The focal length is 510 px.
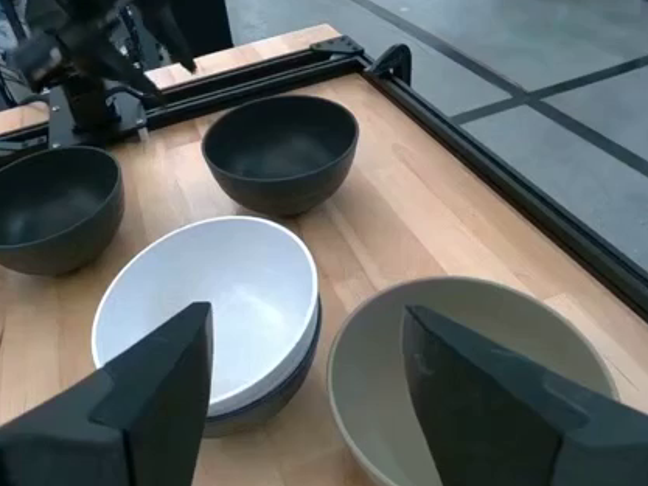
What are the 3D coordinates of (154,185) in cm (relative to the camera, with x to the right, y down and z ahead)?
(-19.7, -6.7, 57.0)

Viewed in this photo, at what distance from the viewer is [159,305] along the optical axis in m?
0.361

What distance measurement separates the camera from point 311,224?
506 mm

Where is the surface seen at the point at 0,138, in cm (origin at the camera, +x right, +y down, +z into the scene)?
(-43.5, -14.1, 63.6)

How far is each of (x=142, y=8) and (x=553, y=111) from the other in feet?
7.003

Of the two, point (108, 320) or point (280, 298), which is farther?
point (280, 298)

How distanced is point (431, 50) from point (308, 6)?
1046 mm

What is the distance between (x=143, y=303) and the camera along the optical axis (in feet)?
1.158

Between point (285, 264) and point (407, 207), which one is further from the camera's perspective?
point (407, 207)

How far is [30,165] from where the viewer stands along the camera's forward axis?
49.1 centimetres

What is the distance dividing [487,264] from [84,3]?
1.315 feet

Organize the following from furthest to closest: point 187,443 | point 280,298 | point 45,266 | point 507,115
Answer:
1. point 507,115
2. point 45,266
3. point 280,298
4. point 187,443

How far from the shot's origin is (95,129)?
62.4 cm

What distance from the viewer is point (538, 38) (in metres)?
2.724

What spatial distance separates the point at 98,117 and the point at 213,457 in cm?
46.9

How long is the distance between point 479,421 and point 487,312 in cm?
28.2

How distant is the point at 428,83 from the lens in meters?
2.469

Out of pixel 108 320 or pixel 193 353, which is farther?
pixel 108 320

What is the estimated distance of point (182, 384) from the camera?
0.255 ft

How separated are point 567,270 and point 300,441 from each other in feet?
0.873

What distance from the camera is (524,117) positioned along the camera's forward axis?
2.201 m

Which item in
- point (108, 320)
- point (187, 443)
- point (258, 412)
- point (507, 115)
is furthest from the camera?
point (507, 115)

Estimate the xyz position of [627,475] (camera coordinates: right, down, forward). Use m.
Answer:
(0.030, 0.023, 0.053)
